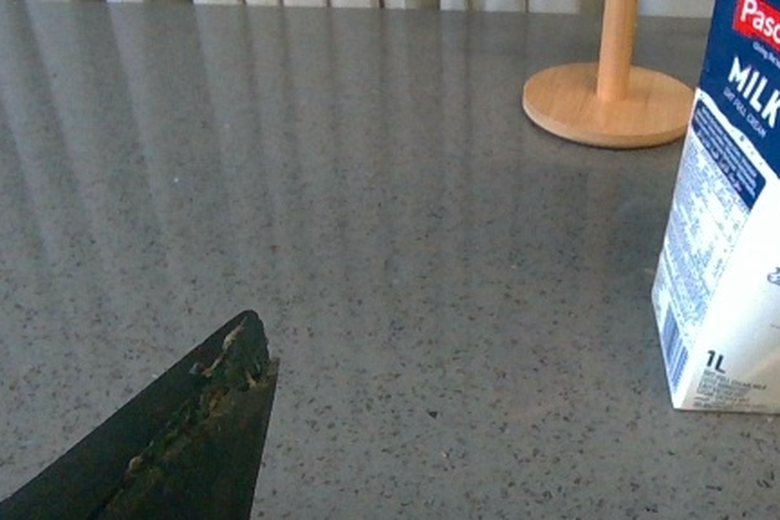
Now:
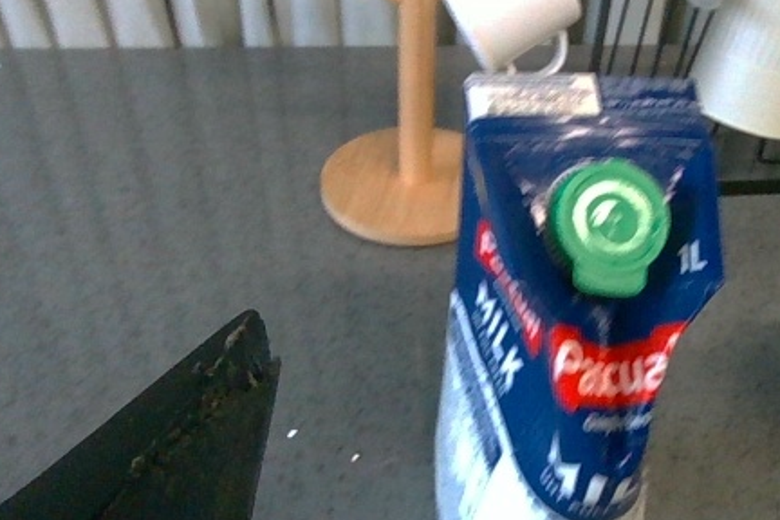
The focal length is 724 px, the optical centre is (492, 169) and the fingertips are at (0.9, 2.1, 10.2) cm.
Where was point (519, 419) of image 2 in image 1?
out of view
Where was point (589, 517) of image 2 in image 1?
out of view
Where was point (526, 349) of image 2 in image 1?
out of view
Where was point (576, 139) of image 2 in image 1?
out of view
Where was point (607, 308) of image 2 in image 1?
out of view
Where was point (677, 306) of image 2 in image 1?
out of view
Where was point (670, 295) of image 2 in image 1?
out of view
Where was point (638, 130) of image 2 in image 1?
out of view
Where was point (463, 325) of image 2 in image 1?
[712, 109]
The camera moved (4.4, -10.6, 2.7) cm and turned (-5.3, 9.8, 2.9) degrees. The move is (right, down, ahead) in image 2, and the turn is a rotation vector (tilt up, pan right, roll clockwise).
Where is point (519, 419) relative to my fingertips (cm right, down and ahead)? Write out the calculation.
Same point in image 1: out of view, so can't triangulate
Estimated depth ~ 21.0 cm
Right of the camera = (x - centre x) * depth / focal length = (519 - 492) * 21.0 / 724 = 0.8 cm
Down from the camera = (y - centre y) * depth / focal length = (419 - 169) * 21.0 / 724 = 7.3 cm
From the fingertips = (right, down, depth) - fingertips = (0.8, 7.3, 21.0) - (0.9, 2.1, 10.2) = (-0.1, 5.2, 10.8) cm
Would the fingertips close on that exact spot? no
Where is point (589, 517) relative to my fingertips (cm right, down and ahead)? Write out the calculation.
Same point in image 1: out of view, so can't triangulate
Estimated depth ~ 19.0 cm
Right of the camera = (x - centre x) * depth / focal length = (589 - 492) * 19.0 / 724 = 2.5 cm
Down from the camera = (y - centre y) * depth / focal length = (517 - 169) * 19.0 / 724 = 9.1 cm
From the fingertips = (right, down, depth) - fingertips = (2.5, 9.1, 19.0) - (0.9, 2.1, 10.2) = (1.6, 7.0, 8.8) cm
Would the fingertips close on that exact spot? no
